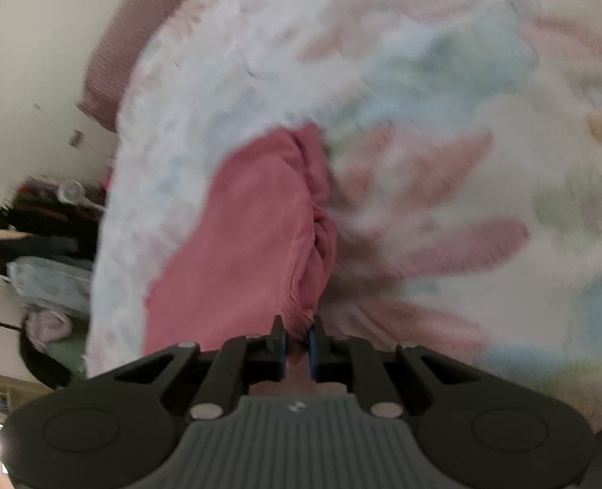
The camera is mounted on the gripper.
Input: Report the depth difference of pixel (392,26) with respect to pixel (437,347).
1) 12 cm
2) 1 cm
3) 6 cm
4) 3 cm
Output: 1
Input: Could you tell me how far apart pixel (539,383) and pixel (392,26) really are?
1) 38 cm
2) 62 cm
3) 101 cm
Output: 1
Input: Depth order question: does pixel (55,190) come after pixel (539,383) going away from the camera?
1) Yes
2) No
Output: 1
Input: Judge whether pixel (519,106) lies more than 37 cm away from the camera.
1) Yes
2) No
Output: 2
Input: What is the direct line distance between pixel (55,190) and pixel (437,347)?
1) 640 cm
2) 310 cm
Output: 2
Input: What distance is pixel (75,232) from the camera at?
1) 204 cm
2) 427 cm
Output: 1
Input: How far into the scene is pixel (487,67), counting from the camera?
1) 31 cm
2) 19 cm
Output: 2
